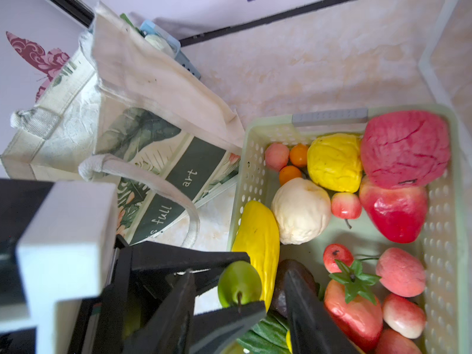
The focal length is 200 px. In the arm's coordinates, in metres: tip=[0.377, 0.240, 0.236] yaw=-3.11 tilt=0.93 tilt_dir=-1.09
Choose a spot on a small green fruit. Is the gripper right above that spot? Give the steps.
Small green fruit: pixel (239, 285)
Spot straight below the gripper: (317, 255)
Offset right in the image ~ -0.017 m
Offset up in the image ~ -0.008 m
Image right, in the arm's axes = (cos(yaw), sin(yaw)) = (cos(-3.11), sin(-3.11)) = (-1.000, -0.032)
Image up, in the arm's axes = (-sin(yaw), cos(yaw)) = (0.032, -1.000)
Move = offset right * image right + offset up * image up = -0.017 * (-1.000, -0.032) + (-0.008) * (0.032, -1.000) = (0.017, 0.009) m
Goal = tip + move = (0.377, 0.240) + (0.017, 0.009) = (0.394, 0.249) m
Length of the move = sqrt(0.017**2 + 0.009**2) = 0.019 m
Lined up (within 0.02 m)? 0.019 < 0.02, so yes
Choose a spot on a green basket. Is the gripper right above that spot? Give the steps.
Green basket: pixel (440, 245)
Spot straight below the gripper: (317, 255)
Offset right in the image ~ 0.116 m
Offset up in the image ~ 0.012 m
Image right, in the arm's axes = (cos(yaw), sin(yaw)) = (cos(-3.11), sin(-3.11)) = (-1.000, -0.032)
Image up, in the arm's axes = (-sin(yaw), cos(yaw)) = (0.032, -1.000)
Move = offset right * image right + offset up * image up = 0.116 * (-1.000, -0.032) + 0.012 * (0.032, -1.000) = (-0.116, -0.016) m
Goal = tip + move = (0.377, 0.240) + (-0.116, -0.016) = (0.261, 0.224) m
Length of the move = sqrt((-0.116)**2 + (-0.016)**2) = 0.117 m
Lined up (within 0.02 m)? 0.117 >= 0.02, so no
